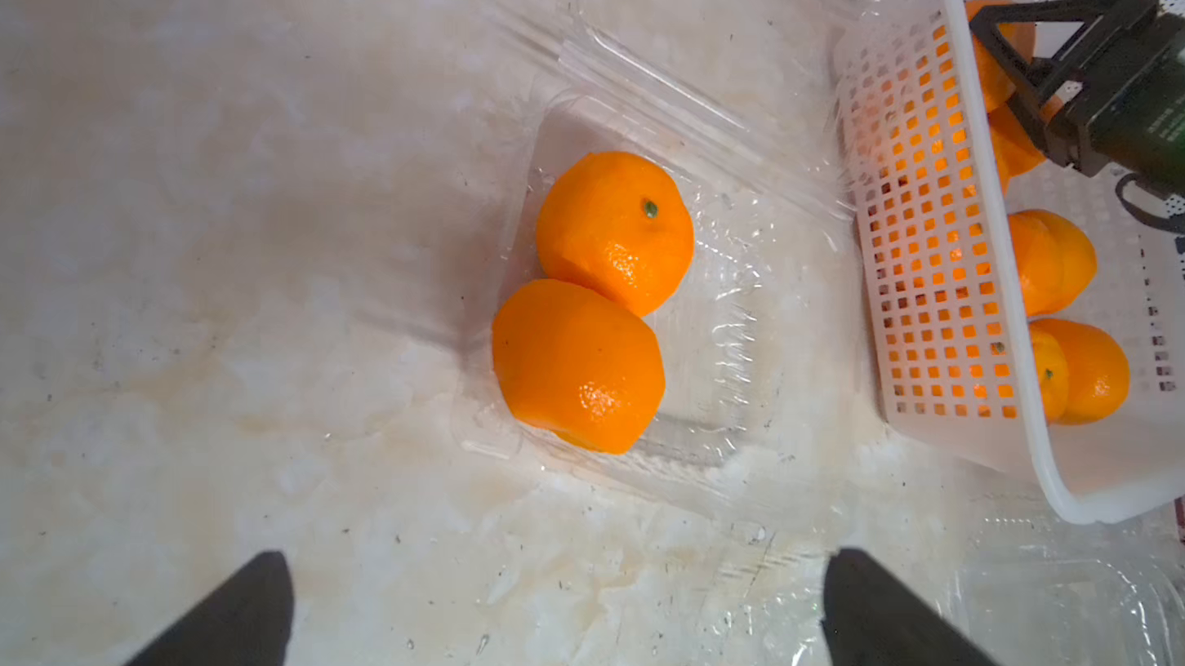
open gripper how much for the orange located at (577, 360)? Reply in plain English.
For the orange located at (577, 360), the width is 2.1 inches.

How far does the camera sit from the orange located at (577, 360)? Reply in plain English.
The camera is separated from the orange located at (577, 360) by 8.3 inches.

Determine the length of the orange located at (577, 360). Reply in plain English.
At full length, the orange located at (577, 360) measures close to 2.9 inches.

